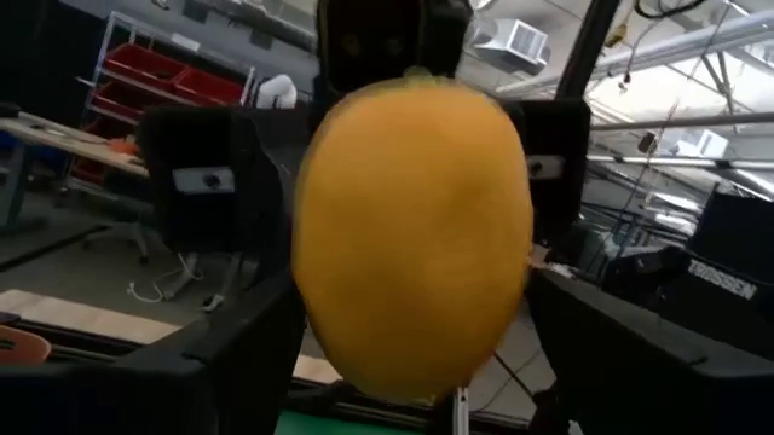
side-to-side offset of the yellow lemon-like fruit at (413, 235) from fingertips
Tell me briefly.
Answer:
Something like 0.2 inches left.
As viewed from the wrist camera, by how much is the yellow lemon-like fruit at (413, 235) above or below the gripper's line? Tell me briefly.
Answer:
Go 0.9 inches up.
